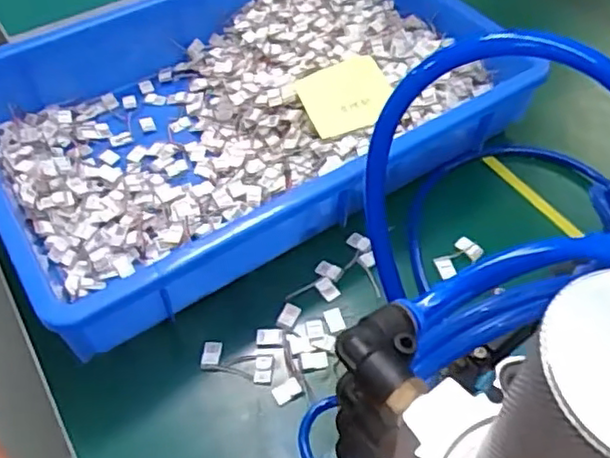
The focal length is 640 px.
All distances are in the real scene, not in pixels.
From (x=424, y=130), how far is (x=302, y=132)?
0.366ft

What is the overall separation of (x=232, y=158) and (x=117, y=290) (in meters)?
0.19

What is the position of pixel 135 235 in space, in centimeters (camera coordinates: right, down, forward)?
(-13.1, 0.4, 50.4)

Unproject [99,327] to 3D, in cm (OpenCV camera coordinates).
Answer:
(-13.0, 6.2, 41.8)

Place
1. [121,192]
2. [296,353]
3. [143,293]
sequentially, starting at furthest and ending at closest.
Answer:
[121,192] → [296,353] → [143,293]

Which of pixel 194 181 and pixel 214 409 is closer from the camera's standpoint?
pixel 214 409

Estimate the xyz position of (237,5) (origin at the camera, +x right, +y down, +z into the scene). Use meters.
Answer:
(-0.069, -0.228, 0.642)

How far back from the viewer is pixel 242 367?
0.45 metres

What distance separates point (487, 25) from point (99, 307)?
44.6 centimetres

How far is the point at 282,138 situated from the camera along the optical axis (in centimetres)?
55.4

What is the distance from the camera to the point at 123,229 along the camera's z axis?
1.667 feet

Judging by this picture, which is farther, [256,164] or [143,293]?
[256,164]

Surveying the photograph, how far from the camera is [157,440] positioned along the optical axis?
1.398 ft

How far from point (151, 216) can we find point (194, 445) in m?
0.18

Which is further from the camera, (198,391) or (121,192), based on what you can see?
(121,192)

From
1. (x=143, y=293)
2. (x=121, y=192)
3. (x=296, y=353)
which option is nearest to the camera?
(x=143, y=293)

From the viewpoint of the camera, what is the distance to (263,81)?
0.58 metres

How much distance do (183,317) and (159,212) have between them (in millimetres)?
98

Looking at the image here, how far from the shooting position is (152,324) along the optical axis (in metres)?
0.46

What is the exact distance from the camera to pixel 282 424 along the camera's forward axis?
0.43m

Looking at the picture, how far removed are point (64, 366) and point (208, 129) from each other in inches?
9.39

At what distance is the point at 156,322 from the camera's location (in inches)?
18.25

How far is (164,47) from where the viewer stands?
0.64 m
